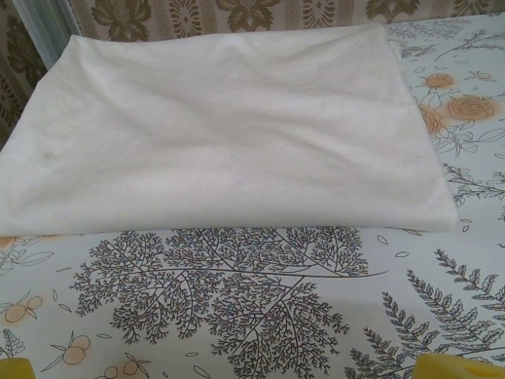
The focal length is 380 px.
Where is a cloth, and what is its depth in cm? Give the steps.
Pixel: (288, 129)
Edges: (11, 133), (424, 127)
Size in pixels = sqrt((424 - 11)^2 + (133 - 127)^2) = 413 px
Physical size: about 26.2 cm
Depth = focal length * physical size / size in pixels = 380 * 26.2 / 413 = 24.1 cm
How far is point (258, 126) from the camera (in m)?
0.23
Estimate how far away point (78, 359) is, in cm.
17.9
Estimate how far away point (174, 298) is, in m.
0.19
